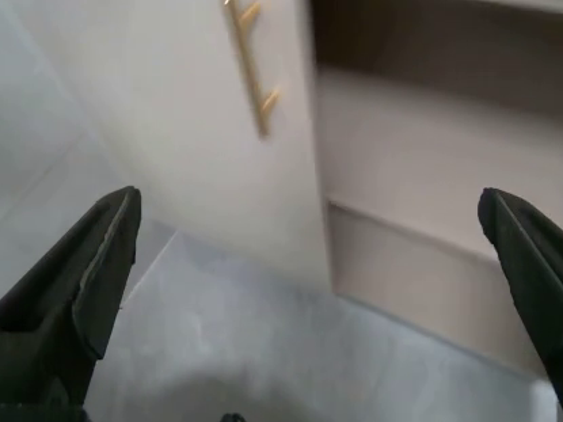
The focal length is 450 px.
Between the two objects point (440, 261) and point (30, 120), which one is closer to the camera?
point (30, 120)

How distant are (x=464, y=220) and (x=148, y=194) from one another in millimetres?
570

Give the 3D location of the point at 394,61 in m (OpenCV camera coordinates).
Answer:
(0.160, -0.212, 0.630)

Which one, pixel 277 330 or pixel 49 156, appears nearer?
pixel 49 156

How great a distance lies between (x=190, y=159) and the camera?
0.633 meters

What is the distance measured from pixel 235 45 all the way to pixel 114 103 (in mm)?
301

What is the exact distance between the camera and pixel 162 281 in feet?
3.296

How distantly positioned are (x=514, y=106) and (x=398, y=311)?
396 millimetres

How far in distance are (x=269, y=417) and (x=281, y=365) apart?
9.7 centimetres

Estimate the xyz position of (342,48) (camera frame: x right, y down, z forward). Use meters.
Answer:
(0.089, -0.239, 0.651)

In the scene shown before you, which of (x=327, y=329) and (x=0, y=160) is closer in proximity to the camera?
(x=0, y=160)

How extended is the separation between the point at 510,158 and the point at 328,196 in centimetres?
23.0

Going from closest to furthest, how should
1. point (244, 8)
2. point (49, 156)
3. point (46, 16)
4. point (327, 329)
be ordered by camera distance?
point (244, 8) < point (46, 16) < point (49, 156) < point (327, 329)

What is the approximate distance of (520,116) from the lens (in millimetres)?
569

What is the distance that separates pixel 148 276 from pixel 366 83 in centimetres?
66.4

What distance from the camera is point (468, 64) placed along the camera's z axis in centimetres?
59.6

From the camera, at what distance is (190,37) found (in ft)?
1.353

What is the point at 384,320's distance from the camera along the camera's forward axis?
2.968ft

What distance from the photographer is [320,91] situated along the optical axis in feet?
2.093

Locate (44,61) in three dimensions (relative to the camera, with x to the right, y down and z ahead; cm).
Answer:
(-32.4, -20.4, 60.1)

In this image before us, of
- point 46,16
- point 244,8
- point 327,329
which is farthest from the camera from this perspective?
point 327,329

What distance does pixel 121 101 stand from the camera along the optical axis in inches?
23.11

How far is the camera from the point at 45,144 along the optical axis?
0.660 metres
